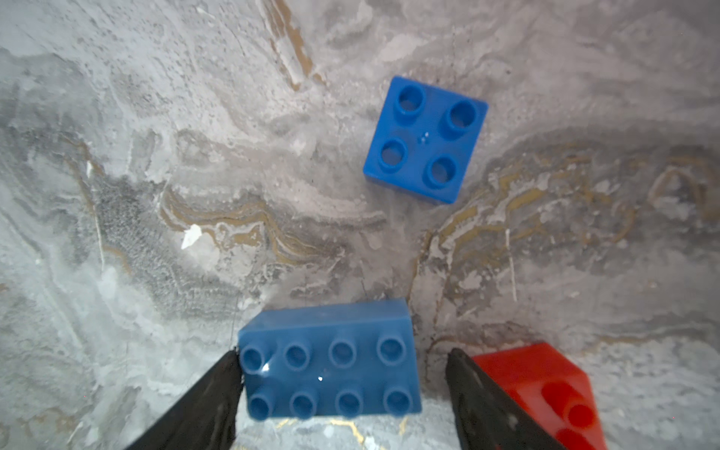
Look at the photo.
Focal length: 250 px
[request] Relative to the gripper, how far over to the left or right is the oblong blue lego brick at (358, 327), in metres? Use signs: + is right.
[reply] +0.004
[request] wrist view, fingers at the oblong blue lego brick at (358, 327), up or down?
[reply] up
[request] camera to the oblong blue lego brick at (358, 327) distance pls
Measure in metres.
[reply] 0.084
